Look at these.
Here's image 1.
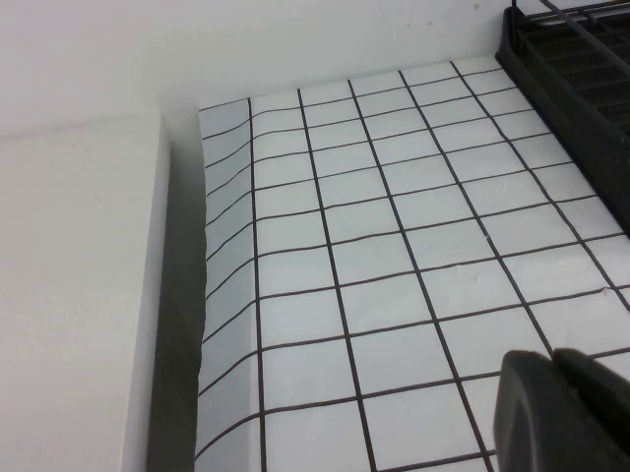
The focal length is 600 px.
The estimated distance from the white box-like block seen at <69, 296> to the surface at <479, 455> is 10.1 inches.
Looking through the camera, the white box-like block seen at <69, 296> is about 14.7 inches away.
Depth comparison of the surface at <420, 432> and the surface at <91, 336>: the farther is the surface at <91, 336>.
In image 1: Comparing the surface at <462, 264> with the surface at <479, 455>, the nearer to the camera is the surface at <479, 455>.
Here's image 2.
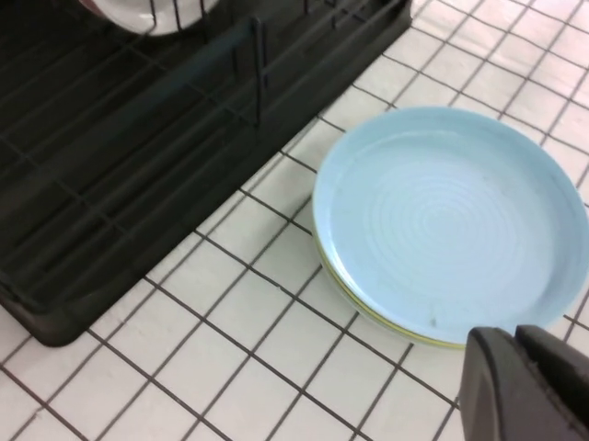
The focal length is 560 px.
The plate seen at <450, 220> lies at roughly 15.5 inches from the camera.
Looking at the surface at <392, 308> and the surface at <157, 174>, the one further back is the surface at <157, 174>.
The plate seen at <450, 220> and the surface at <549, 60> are 9.3 inches apart.
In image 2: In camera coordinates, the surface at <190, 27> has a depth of 18.9 inches.
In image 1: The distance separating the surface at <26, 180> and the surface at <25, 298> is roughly 5.9 inches.
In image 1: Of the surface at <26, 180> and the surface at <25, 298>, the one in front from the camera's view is the surface at <25, 298>.
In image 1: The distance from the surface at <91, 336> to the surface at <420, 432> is 7.6 inches.
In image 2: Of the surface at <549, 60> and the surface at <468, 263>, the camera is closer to the surface at <468, 263>.
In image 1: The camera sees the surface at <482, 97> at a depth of 19.4 inches.
